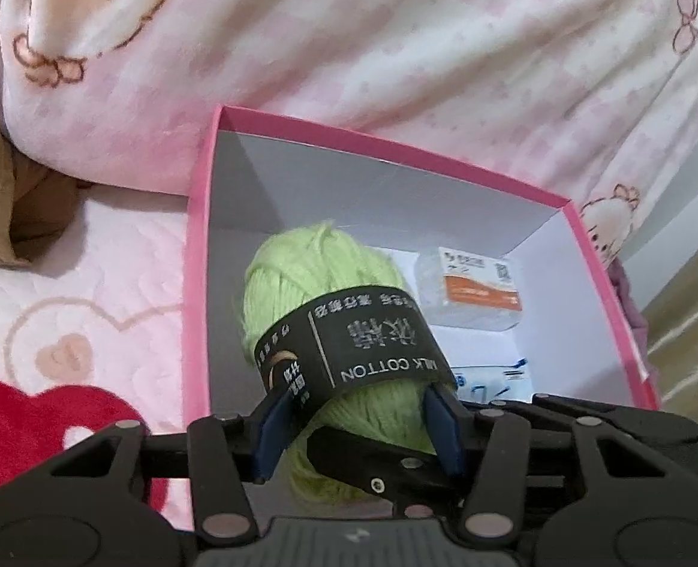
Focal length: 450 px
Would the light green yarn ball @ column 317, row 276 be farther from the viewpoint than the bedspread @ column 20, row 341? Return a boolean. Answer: False
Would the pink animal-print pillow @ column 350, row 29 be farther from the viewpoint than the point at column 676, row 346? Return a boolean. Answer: False
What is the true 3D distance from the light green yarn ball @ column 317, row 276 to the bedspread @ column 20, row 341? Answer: 181 millimeters.
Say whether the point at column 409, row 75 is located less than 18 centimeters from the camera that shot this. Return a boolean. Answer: False
